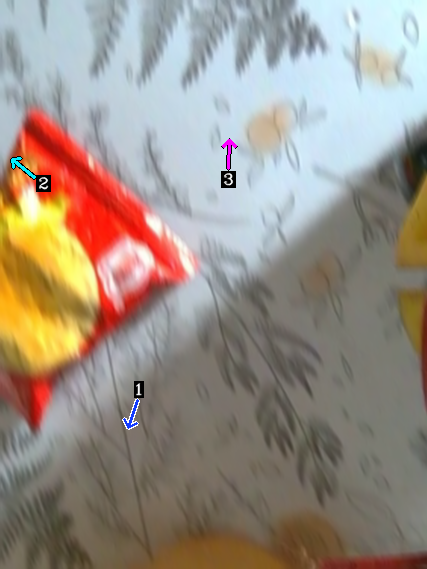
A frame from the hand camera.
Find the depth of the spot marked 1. About 24.2 cm
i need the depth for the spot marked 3 About 22.0 cm
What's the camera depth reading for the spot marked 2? About 22.2 cm
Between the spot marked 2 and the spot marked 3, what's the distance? About 8.2 cm
